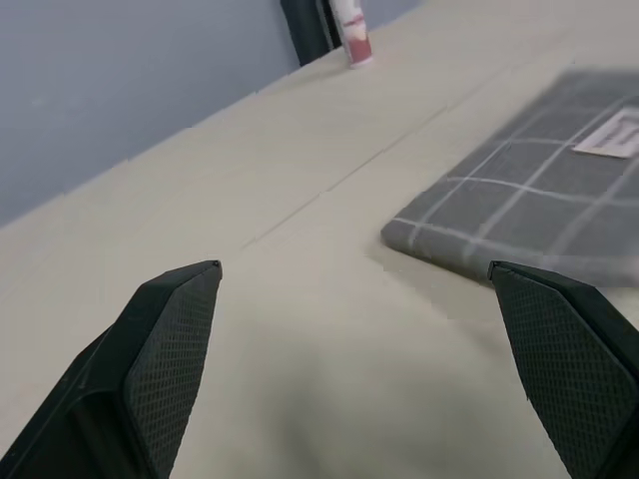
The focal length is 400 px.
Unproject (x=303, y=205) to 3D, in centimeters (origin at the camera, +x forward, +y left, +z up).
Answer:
(32.7, 1.5, 2.9)

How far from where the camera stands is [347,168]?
1.157 ft

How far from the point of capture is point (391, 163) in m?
0.330

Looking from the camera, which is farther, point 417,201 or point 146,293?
point 417,201

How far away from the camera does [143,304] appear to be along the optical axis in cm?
7.0

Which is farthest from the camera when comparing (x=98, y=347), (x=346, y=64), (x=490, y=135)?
(x=346, y=64)

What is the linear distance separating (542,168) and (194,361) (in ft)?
0.747

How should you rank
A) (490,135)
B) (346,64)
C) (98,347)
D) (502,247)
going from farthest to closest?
(346,64), (490,135), (502,247), (98,347)

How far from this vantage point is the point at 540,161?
237 millimetres

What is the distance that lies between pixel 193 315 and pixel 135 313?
0.015 m

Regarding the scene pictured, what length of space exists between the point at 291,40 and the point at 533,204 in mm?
816

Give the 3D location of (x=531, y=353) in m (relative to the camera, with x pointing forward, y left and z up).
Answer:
(0.084, -0.045, -0.025)

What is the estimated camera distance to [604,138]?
9.14 inches

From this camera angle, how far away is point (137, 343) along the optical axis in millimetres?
62

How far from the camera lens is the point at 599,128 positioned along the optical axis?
242mm

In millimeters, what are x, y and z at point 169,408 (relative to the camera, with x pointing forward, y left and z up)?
(68, 26, -30)

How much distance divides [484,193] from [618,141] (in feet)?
0.273

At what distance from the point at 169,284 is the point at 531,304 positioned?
75mm

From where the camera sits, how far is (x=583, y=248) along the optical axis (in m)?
0.174

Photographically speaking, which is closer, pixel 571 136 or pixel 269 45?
pixel 571 136

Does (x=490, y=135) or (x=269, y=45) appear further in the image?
(x=269, y=45)

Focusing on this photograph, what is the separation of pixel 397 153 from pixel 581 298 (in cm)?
28.4

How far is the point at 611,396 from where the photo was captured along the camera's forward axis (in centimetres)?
6.0
